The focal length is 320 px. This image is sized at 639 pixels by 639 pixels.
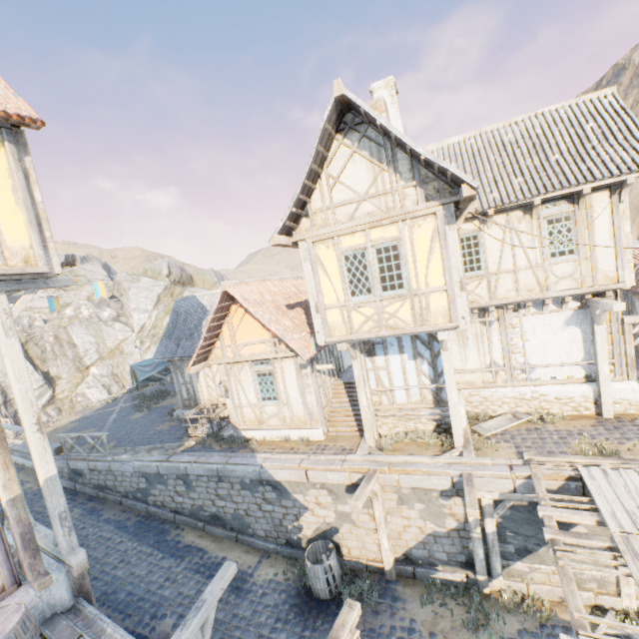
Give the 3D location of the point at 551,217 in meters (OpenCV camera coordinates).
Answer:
(6.90, -3.04, 9.50)

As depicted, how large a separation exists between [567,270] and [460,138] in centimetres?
599

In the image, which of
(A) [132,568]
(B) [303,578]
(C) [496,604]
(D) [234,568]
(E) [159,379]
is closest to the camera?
(D) [234,568]

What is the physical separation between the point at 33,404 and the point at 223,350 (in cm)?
648

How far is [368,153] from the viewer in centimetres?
801

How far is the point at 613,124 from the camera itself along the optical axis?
947 centimetres

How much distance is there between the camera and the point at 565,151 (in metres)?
9.67

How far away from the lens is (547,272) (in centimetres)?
973

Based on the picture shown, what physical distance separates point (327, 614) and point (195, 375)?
11.7 m

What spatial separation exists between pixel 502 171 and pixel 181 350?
15741mm

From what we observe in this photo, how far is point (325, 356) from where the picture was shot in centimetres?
1338

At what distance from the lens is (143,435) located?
15.8m

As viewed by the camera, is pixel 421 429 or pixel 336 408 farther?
pixel 336 408

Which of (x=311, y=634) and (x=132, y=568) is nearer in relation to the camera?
(x=311, y=634)

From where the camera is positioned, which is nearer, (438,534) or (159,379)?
(438,534)

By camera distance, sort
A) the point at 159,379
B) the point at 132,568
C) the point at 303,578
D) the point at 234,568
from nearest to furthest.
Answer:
the point at 234,568 < the point at 303,578 < the point at 132,568 < the point at 159,379

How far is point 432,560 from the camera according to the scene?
923cm

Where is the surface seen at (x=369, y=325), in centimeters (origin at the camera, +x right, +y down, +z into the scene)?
(138, 18, 876)

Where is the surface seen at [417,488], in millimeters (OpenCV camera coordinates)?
(2780, 4784, 9031)

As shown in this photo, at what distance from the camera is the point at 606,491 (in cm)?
678

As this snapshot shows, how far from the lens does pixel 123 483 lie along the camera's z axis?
13.5 m

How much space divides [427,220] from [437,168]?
1204 mm

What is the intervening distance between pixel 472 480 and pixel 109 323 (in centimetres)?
3899
